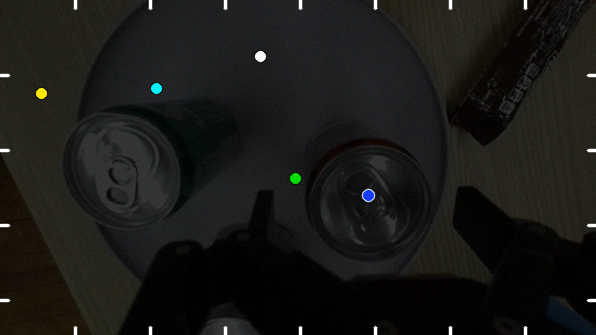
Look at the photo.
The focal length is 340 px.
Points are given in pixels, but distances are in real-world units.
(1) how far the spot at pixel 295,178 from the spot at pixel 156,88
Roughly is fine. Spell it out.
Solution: one hundred nineteen millimetres
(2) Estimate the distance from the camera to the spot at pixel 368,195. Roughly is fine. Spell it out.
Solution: one hundred forty-six millimetres
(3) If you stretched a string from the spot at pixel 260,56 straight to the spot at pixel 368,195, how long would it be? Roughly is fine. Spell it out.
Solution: one hundred thirty-nine millimetres
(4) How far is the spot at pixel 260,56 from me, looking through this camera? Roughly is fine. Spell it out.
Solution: two hundred thirty-six millimetres
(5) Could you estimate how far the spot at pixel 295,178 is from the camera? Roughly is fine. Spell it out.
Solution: two hundred fifty-five millimetres
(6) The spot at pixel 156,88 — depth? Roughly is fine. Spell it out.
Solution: two hundred forty-two millimetres
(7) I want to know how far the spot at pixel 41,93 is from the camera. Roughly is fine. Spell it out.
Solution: two hundred fifty-two millimetres
